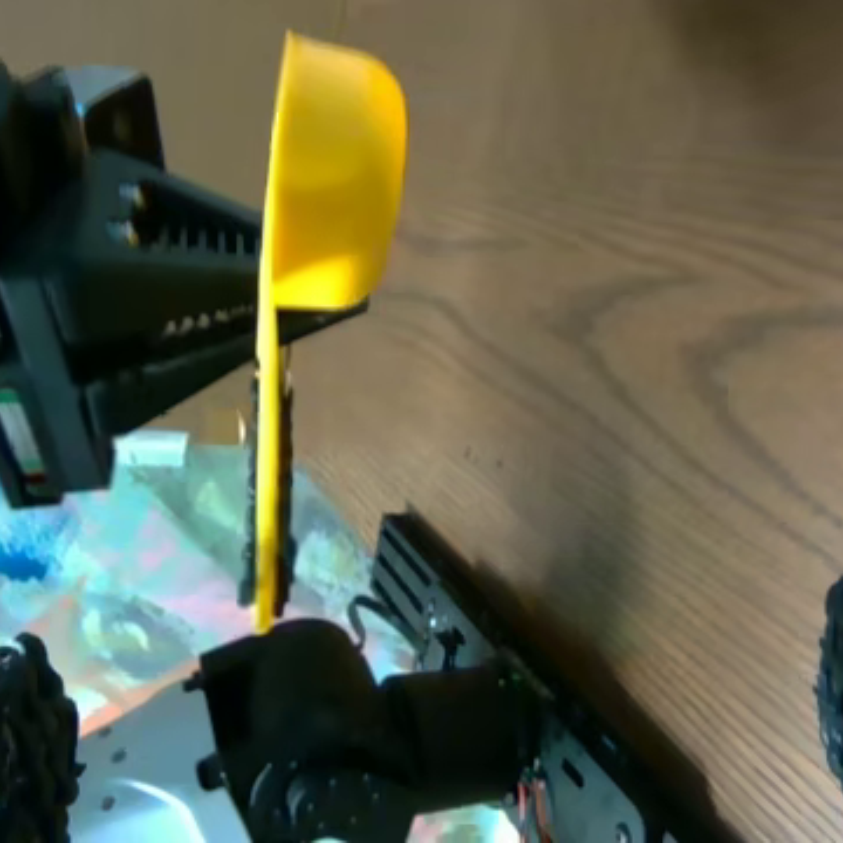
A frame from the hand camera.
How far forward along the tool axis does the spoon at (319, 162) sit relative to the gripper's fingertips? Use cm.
The fingertips would draw even with the spoon at (319, 162) after a forward move of 9.9 cm.
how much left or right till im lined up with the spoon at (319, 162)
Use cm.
The off-center distance of the spoon at (319, 162) from the gripper centerline is 2.1 cm left.
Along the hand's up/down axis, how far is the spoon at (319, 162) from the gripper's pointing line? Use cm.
In the gripper's frame, the spoon at (319, 162) sits relative to its pointing line, up or down, at 5.3 cm up.
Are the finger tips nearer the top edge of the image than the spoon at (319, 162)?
No.
